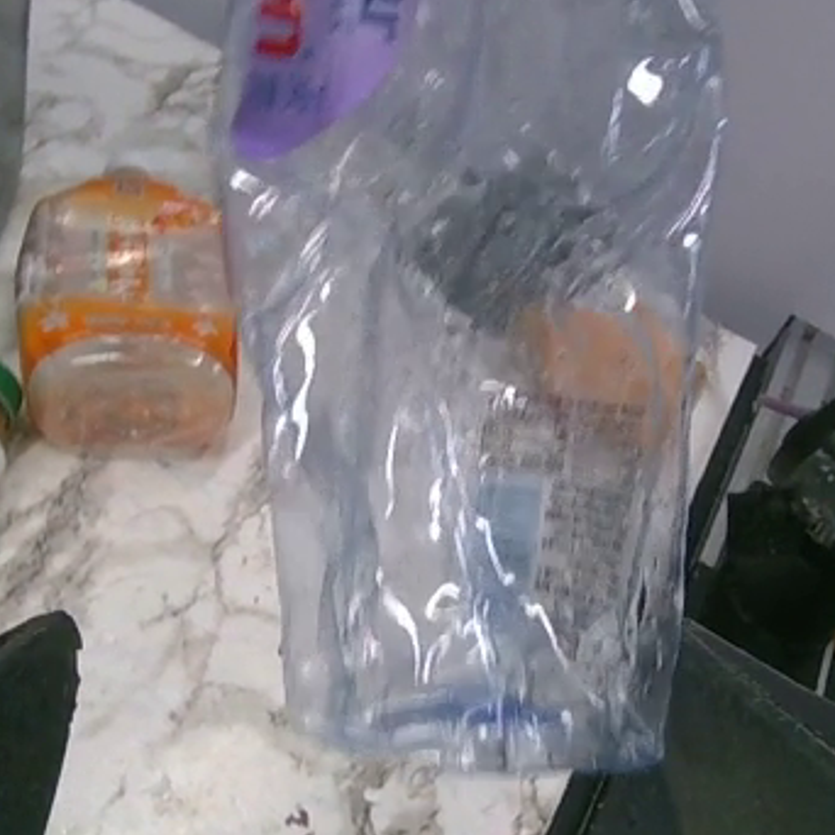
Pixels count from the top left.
The approach-axis offset between the TCP and the orange juice bottle at pixel (130,350) is 25.8 centimetres.
The side of the gripper that the orange juice bottle at pixel (130,350) is on is the left.
